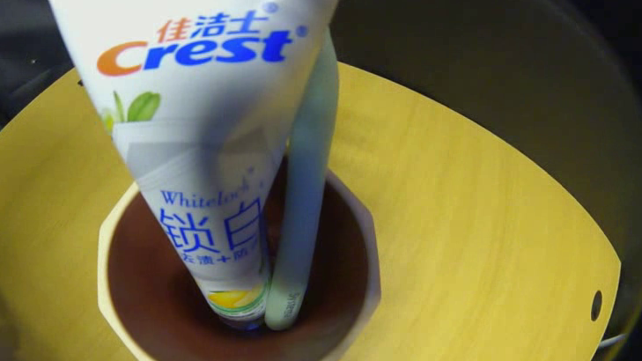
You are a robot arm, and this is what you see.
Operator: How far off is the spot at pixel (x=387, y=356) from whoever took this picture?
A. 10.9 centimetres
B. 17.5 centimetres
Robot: B
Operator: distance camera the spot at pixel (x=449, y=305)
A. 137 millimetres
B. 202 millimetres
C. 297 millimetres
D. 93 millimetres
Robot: B
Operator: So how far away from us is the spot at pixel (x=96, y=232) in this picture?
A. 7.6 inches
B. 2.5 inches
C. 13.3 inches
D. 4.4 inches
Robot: A
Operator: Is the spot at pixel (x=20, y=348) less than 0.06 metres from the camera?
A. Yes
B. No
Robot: B
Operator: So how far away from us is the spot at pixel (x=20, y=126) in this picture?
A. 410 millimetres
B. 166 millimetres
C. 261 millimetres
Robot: C
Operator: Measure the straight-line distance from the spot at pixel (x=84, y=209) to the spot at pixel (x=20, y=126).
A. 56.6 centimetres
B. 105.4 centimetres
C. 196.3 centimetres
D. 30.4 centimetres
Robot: D
